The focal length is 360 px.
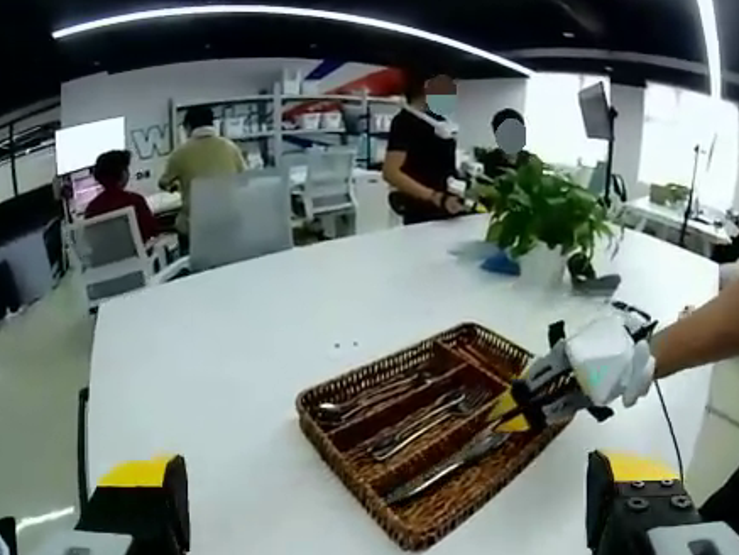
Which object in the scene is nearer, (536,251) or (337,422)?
(337,422)

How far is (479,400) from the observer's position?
0.48 meters

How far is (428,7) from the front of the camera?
3310 millimetres

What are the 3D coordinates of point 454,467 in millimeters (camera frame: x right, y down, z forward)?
(105, 232, 383)

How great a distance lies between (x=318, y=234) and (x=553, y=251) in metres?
2.41

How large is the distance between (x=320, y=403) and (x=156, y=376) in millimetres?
326

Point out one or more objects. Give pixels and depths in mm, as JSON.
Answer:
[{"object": "potted plant", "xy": [552, 210], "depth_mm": 760}, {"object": "brown wicker tray", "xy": [344, 437], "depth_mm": 414}, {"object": "knife", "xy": [450, 471], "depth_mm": 380}, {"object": "white table", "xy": [239, 332], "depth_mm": 690}]

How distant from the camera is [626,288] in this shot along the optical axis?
35.33 inches

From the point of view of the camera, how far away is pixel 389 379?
1.767 feet

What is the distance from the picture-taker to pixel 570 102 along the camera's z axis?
4.32 m

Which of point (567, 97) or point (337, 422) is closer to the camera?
point (337, 422)

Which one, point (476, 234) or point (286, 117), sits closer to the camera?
point (476, 234)

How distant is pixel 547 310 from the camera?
0.77m

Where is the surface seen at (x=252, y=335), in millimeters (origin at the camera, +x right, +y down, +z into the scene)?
(-234, 114, 680)

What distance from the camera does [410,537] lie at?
27.4cm

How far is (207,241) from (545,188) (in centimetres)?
127.4

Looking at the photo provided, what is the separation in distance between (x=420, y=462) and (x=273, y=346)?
1.225ft

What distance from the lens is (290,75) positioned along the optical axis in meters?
4.53
